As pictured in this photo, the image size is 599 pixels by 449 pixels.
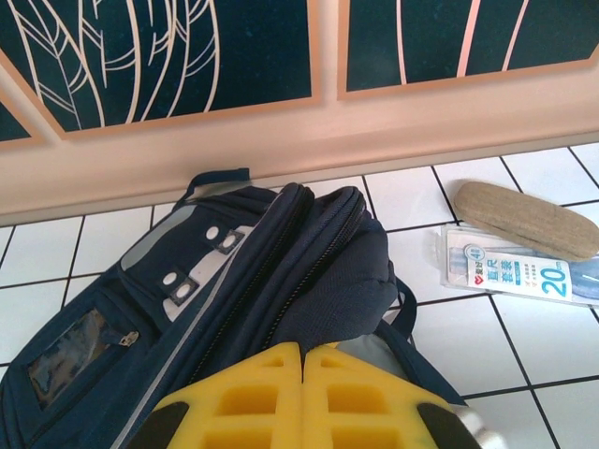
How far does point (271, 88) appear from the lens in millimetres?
439

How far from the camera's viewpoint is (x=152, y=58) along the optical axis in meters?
0.391

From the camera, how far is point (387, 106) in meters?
0.480

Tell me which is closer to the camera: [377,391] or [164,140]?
[377,391]

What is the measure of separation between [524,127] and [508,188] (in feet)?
0.363

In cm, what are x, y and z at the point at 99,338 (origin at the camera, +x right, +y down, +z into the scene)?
(-19.1, 10.7, 35.3)

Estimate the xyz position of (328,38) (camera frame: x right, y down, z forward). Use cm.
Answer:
(3.3, -20.3, 39.8)

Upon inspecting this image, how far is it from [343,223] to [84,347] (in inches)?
13.24

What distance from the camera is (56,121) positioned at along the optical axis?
0.437 meters

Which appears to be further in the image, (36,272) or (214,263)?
(36,272)

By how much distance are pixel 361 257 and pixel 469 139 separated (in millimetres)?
506

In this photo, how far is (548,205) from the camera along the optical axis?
1.412 ft

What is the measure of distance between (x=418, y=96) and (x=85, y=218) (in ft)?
1.584

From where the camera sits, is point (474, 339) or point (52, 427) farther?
point (474, 339)

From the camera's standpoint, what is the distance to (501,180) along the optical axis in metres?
0.503

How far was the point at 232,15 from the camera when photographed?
1.201 feet

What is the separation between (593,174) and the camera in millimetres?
496

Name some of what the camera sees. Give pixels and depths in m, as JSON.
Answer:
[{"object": "tan oblong felt-like pencil case", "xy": [529, 217], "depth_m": 0.422}]
